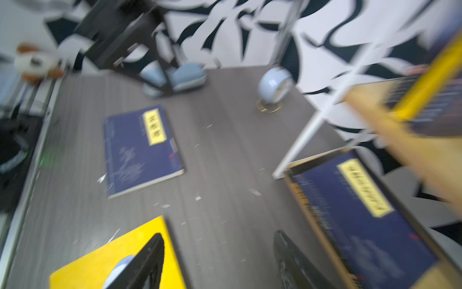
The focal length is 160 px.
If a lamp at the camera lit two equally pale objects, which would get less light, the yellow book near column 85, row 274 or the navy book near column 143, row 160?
The navy book.
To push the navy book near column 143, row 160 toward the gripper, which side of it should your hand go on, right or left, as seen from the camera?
Left.
